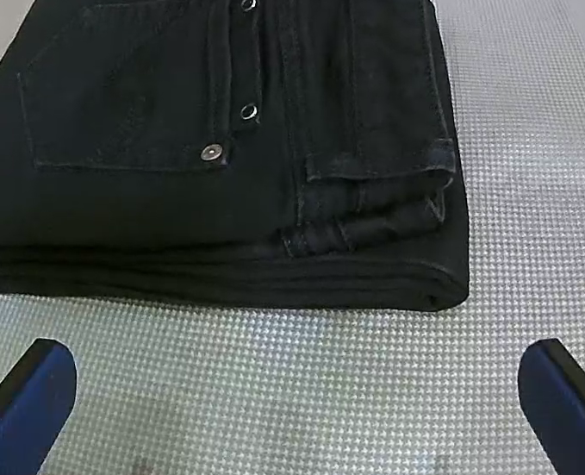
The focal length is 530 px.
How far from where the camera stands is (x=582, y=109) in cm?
25.7

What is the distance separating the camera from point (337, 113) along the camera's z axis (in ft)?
0.71

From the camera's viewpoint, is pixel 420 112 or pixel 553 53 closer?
pixel 420 112

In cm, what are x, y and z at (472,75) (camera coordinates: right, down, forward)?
(10.1, -8.9, 27.7)

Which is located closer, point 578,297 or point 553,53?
point 578,297

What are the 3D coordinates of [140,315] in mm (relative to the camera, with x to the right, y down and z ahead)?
(-65, 34, 219)

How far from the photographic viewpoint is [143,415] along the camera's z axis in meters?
0.20

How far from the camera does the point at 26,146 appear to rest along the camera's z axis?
9.41 inches

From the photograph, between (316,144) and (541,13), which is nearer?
(316,144)

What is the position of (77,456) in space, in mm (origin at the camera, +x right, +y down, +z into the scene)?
(-85, 89, 188)

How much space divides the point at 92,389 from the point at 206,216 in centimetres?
8.6

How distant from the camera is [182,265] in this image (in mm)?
209

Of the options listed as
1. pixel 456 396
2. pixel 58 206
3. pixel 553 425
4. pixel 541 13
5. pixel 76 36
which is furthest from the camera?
pixel 541 13

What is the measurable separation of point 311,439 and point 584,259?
0.14 metres

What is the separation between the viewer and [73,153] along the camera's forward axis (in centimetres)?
23.4

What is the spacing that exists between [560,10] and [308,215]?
253mm

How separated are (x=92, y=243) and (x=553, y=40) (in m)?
0.29

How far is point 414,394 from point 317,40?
0.16 m

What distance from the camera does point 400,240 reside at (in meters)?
0.21

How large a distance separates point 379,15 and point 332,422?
176 millimetres

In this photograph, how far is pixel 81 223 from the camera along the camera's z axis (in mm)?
213

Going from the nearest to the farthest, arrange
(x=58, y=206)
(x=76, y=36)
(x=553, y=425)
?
1. (x=553, y=425)
2. (x=58, y=206)
3. (x=76, y=36)

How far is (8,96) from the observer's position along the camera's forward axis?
0.26 meters
